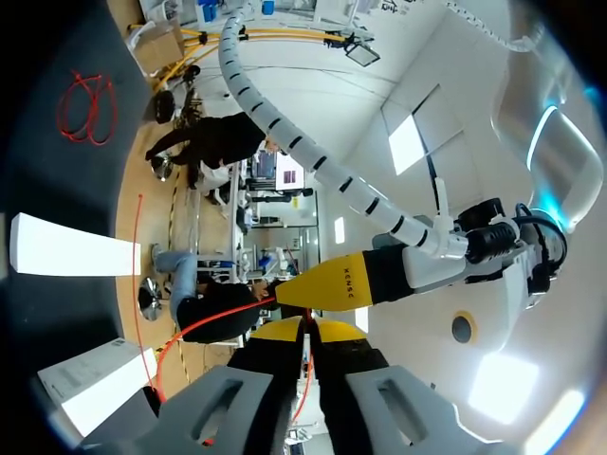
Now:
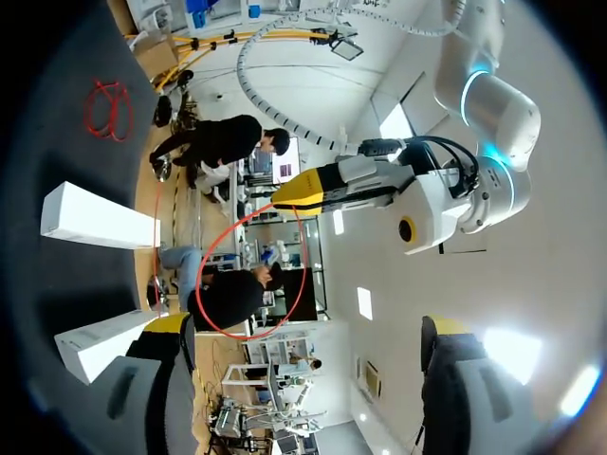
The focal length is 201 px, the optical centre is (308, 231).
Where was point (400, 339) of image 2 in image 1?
[395, 355]
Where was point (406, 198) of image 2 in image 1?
[475, 291]
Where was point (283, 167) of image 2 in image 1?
[287, 173]
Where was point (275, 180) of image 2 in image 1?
[278, 186]
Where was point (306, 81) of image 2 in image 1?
[317, 86]
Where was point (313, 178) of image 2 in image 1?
[357, 275]
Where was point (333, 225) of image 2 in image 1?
[334, 232]
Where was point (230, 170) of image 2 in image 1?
[232, 173]
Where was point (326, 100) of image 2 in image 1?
[336, 107]
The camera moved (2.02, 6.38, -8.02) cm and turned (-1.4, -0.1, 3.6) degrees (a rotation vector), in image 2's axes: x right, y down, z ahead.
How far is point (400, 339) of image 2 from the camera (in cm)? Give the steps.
In image 1: (395, 355)
Lens distortion: too large to triangulate
Depth ≈ 231.8 cm
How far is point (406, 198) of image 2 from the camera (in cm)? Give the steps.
In image 1: (475, 291)
Lens distortion: too large to triangulate
Depth ≈ 17.3 cm
